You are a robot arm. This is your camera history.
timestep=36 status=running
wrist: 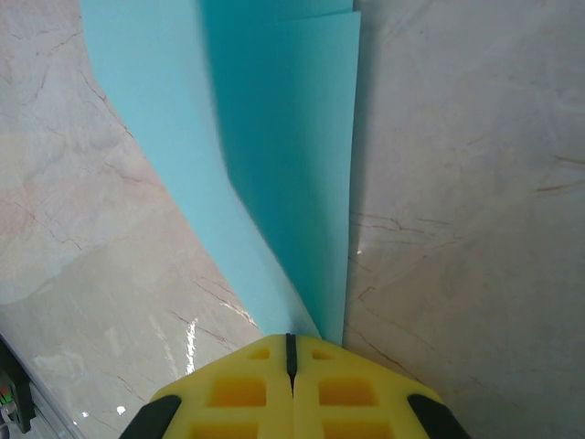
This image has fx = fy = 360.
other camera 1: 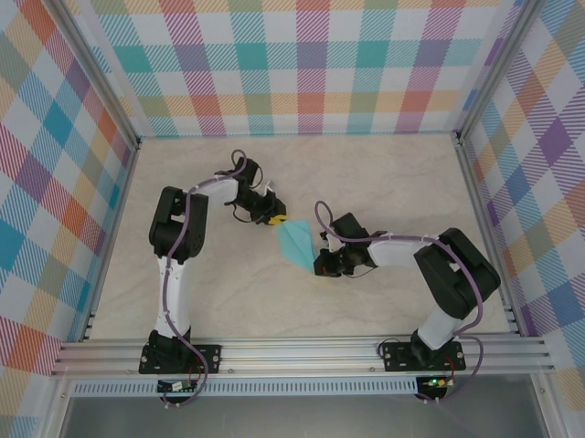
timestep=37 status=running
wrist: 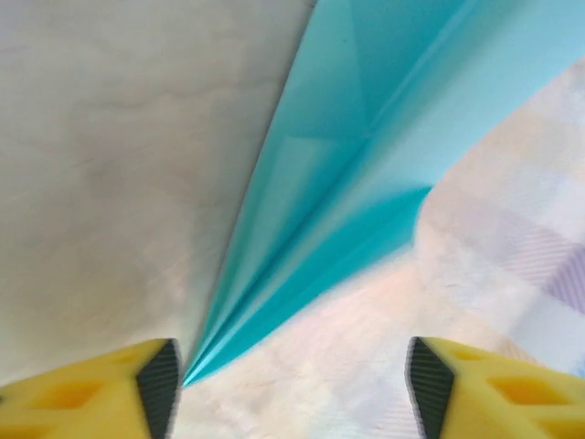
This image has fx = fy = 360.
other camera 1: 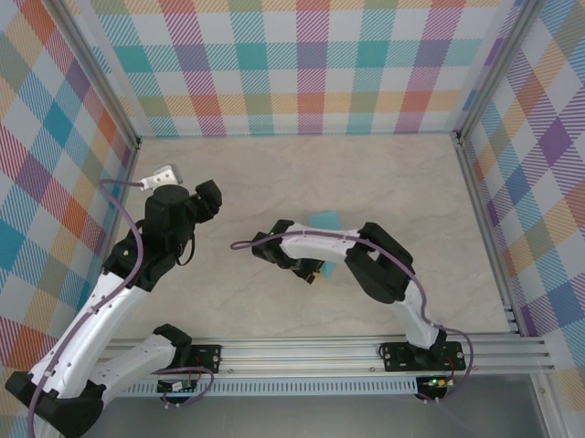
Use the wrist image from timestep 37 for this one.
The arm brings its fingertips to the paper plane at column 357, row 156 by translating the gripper 2.0 centimeters to the right, 4.1 centimeters up and 4.2 centimeters forward.
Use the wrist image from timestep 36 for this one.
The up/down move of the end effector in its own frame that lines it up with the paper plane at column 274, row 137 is 5.4 centimeters up.
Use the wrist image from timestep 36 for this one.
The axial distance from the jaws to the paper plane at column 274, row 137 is 1.1 centimeters.
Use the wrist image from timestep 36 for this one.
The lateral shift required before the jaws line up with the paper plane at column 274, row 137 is 0.5 centimeters to the left.
